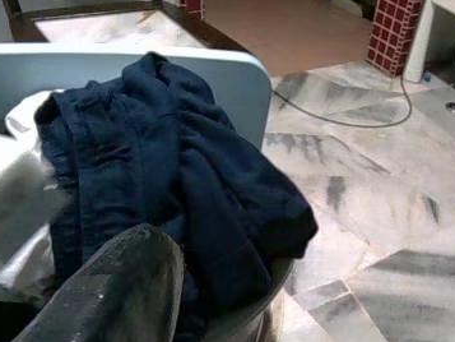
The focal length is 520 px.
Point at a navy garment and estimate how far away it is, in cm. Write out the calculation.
Pixel: (143, 148)
Endpoints: (56, 93), (240, 305)
Apparent span = √((240 − 56)² + (305 − 93)²) = 281 px
Actual span ≈ 20.6 cm
Distance from the camera = focal length × actual span / apparent span = 520 × 20.6 / 281 = 38.1 cm
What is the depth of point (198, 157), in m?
0.362
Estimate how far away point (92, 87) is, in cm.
38.8
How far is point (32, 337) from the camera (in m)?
0.063
